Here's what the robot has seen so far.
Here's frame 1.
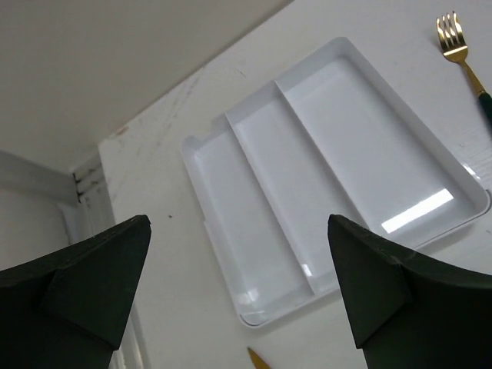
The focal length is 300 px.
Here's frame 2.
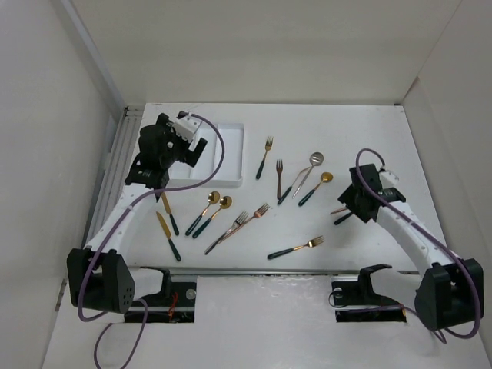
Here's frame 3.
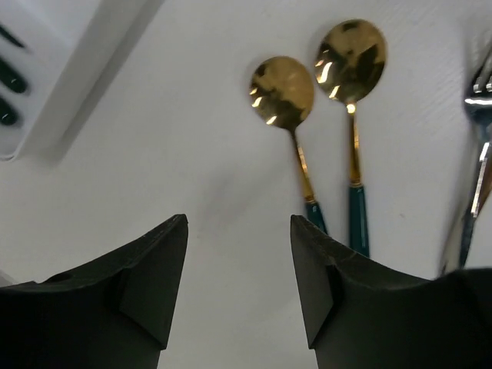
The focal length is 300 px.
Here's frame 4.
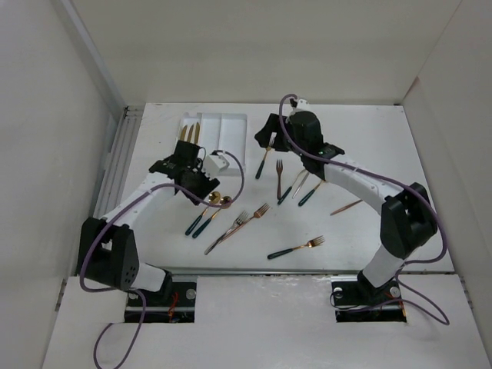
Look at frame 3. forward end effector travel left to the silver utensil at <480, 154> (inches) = 2.1
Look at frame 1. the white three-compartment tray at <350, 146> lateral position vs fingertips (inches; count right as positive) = 5.1
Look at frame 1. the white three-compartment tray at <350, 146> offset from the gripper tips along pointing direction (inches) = 7.4
